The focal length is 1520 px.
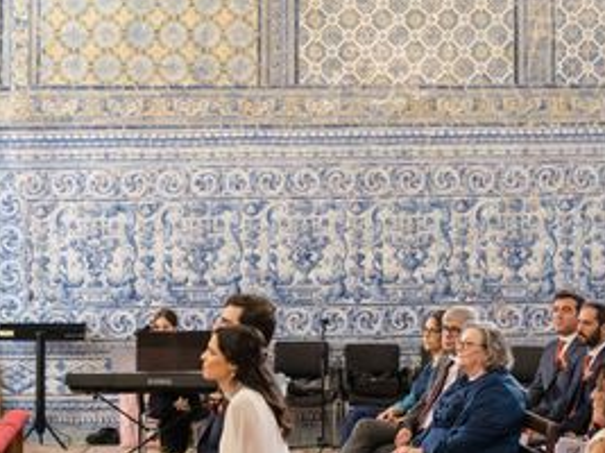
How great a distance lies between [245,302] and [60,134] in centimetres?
663

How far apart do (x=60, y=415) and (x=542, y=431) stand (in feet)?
21.9

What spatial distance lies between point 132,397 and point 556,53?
520 cm

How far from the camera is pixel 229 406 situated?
20.7 feet

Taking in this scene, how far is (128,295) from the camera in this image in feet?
46.9

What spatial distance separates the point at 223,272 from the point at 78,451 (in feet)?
7.32

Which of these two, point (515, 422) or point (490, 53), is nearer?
point (515, 422)

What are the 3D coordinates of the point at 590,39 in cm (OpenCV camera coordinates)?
(275, -180, 1481)

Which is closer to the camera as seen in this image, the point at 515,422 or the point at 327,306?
the point at 515,422

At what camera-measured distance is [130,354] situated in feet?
44.4

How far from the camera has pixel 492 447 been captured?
26.5 ft

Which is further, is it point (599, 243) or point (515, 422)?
point (599, 243)

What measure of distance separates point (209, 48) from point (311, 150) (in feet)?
4.53

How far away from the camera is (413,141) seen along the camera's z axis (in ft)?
47.8

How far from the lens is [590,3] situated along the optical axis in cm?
1483

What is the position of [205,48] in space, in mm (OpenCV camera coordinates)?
(-931, -1702, 14485)

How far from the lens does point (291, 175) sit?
14438 mm

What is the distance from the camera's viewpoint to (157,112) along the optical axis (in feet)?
47.2

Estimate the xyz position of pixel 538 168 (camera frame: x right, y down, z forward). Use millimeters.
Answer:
(2228, -553, 14677)

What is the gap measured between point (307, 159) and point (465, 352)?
635cm

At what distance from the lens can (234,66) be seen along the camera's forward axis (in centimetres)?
1448
